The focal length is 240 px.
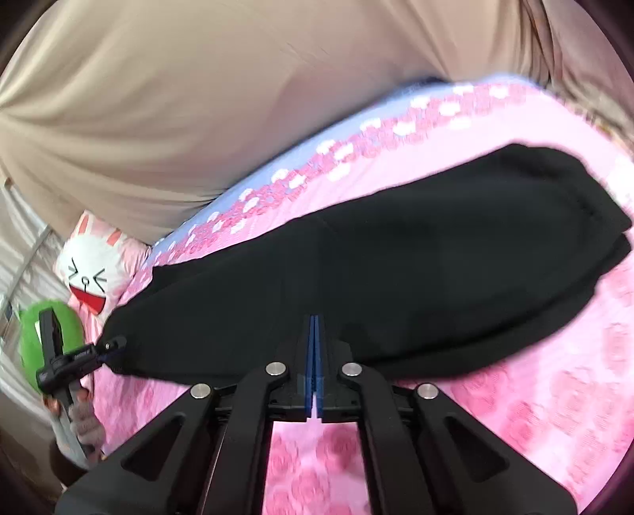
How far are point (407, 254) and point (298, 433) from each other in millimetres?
141

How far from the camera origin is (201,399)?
0.061m

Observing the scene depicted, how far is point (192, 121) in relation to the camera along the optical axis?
1.215 ft

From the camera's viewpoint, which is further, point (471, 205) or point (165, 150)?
point (165, 150)

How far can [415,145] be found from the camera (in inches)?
10.83

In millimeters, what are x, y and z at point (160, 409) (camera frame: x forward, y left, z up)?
(213, 193, -186)

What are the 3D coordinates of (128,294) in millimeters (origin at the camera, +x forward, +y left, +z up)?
(613, 608, -117)

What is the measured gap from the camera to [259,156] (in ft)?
1.632

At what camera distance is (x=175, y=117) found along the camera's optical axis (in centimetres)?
35.6

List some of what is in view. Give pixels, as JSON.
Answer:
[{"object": "pillow", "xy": [91, 273]}]

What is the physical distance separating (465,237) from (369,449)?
0.447 ft

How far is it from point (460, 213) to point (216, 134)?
1.488 ft

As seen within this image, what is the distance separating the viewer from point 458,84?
1.028 ft

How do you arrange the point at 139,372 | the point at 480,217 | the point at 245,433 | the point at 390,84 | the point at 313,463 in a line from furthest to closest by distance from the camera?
1. the point at 390,84
2. the point at 139,372
3. the point at 480,217
4. the point at 313,463
5. the point at 245,433

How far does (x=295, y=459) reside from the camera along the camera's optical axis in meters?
0.120

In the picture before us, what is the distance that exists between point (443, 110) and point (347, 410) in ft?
1.341

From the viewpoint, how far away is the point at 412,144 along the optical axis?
280 millimetres

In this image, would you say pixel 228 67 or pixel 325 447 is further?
pixel 228 67
